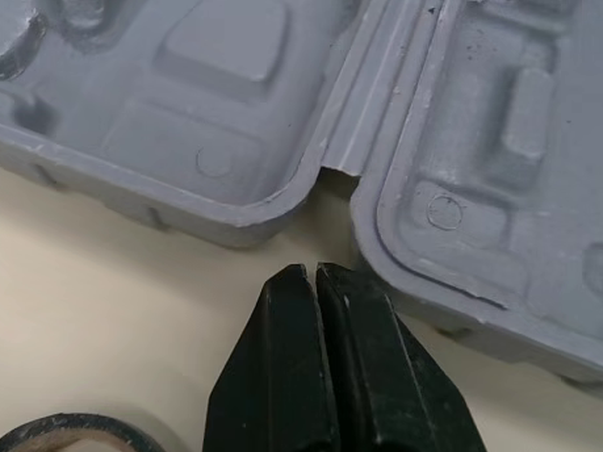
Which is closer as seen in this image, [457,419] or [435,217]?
[457,419]

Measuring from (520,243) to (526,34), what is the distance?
0.185 feet

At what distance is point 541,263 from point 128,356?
8.3 centimetres

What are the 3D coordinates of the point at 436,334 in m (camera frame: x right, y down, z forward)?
(0.027, 0.021, 0.104)

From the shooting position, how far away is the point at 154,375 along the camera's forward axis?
0.095 metres

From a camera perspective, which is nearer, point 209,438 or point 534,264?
point 209,438

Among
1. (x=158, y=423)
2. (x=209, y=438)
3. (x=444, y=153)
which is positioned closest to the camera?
(x=209, y=438)

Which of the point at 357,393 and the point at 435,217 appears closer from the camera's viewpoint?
the point at 357,393

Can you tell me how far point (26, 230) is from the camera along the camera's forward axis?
10.4 centimetres

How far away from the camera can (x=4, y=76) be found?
0.379 feet

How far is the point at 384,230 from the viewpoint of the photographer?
9.0cm

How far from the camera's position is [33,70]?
11.9cm

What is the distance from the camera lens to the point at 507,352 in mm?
97

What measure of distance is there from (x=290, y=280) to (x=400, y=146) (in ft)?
0.111

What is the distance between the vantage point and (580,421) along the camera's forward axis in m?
0.100

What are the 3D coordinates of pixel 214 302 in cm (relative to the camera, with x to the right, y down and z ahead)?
(-1.7, 1.5, 10.2)

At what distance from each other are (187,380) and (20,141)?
5.5 cm

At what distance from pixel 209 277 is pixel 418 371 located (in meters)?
0.050

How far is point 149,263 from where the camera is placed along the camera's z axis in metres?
0.104

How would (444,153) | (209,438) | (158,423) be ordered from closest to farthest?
1. (209,438)
2. (158,423)
3. (444,153)

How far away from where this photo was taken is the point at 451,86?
11.9 cm

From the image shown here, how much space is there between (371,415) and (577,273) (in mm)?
67

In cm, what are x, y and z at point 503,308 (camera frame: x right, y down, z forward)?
(3.3, 1.3, 8.7)
